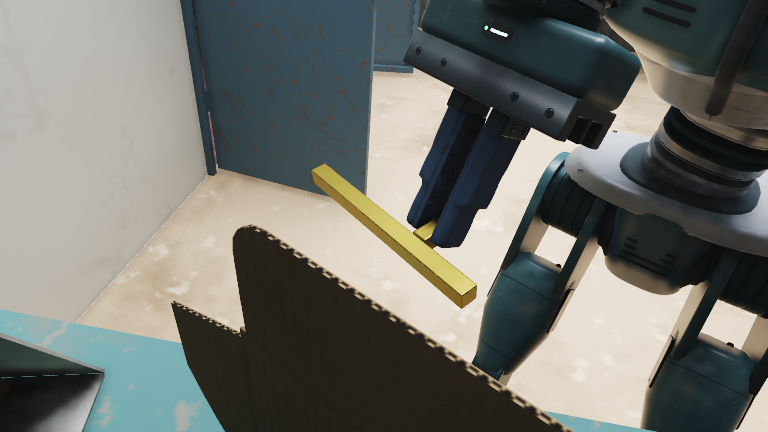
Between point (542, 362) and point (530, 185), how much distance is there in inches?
41.43

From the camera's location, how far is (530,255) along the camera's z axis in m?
0.82

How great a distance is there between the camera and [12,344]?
1.220 feet

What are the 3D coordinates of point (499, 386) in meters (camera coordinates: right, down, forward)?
(0.034, 0.050, 0.149)

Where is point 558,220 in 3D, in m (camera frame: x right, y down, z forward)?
(0.266, 0.007, 0.775)

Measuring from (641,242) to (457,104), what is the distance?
49.9cm

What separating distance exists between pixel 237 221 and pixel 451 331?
3.138 feet

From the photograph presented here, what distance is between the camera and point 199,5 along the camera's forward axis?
1890 millimetres

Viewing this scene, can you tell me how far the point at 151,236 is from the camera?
6.247 ft

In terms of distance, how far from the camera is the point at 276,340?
234 mm

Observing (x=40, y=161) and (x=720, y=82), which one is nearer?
(x=720, y=82)

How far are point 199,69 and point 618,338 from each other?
181.4 cm

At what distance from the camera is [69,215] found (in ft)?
4.80

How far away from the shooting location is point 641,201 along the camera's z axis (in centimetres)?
64.4

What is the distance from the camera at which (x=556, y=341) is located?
1.62m

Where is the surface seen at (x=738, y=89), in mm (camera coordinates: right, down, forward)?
(316, -113, 454)

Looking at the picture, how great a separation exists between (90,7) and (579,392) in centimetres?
176.2

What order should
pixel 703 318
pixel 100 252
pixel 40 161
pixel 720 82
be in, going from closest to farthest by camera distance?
pixel 720 82 → pixel 703 318 → pixel 40 161 → pixel 100 252

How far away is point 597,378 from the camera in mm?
1516

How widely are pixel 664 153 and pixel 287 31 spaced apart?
1493 millimetres

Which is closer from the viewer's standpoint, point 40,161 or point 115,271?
point 40,161

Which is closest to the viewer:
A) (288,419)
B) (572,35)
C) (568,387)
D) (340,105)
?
(572,35)
